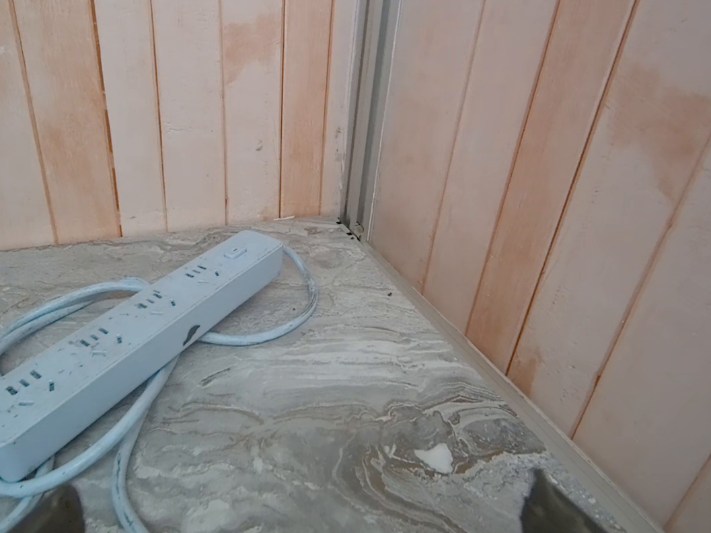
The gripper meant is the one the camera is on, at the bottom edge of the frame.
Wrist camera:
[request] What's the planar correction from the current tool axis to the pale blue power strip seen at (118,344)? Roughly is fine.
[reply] left: 4 inches; down: 3 inches
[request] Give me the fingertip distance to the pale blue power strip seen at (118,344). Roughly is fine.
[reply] roughly 8 inches
